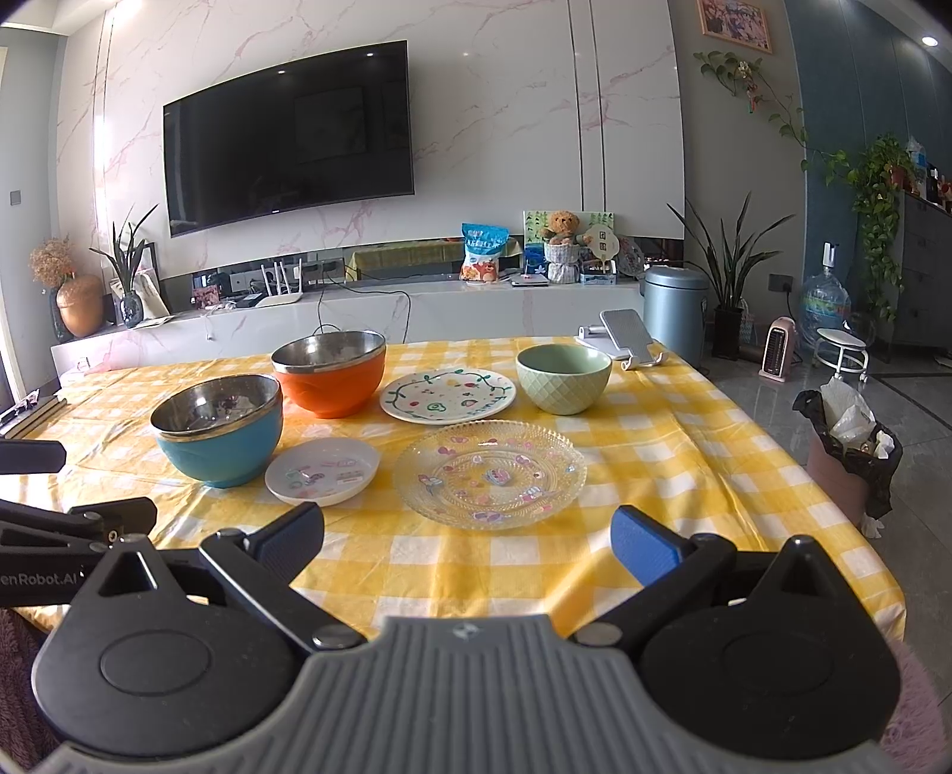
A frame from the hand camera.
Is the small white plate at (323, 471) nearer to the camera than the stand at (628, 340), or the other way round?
small white plate
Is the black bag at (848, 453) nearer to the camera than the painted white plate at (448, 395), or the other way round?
painted white plate
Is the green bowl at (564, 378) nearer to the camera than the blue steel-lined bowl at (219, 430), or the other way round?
blue steel-lined bowl
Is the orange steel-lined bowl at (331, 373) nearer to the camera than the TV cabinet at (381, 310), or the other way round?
orange steel-lined bowl
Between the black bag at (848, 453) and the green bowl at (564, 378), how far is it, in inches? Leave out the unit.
25.8
